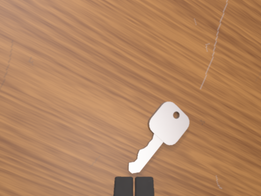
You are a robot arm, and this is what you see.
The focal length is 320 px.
> Which one is more in the foreground, point [29, 90] or point [212, 60]?
point [29, 90]
> How far is the key at pixel [161, 133] from me, looking through this camera, in centimeters? Roughly is fine.
about 17 cm
> Depth reading at point [215, 133], in centimeters? Roughly is fine.
about 18 cm
> Report the depth value at point [227, 63]. Report lengths in centimeters. Roughly is fine.
about 19 cm
> depth of point [199, 100]
Report lengths in centimeters. Roughly is fine.
about 18 cm
